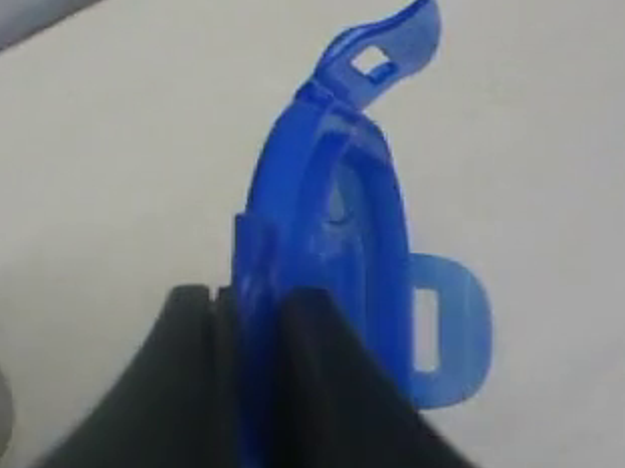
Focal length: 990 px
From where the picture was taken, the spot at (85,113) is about 46 centimetres away.
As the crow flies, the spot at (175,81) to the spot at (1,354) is 15 centimetres.
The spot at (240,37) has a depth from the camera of 48 centimetres.
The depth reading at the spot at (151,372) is 10 centimetres.
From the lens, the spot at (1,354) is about 40 centimetres away.
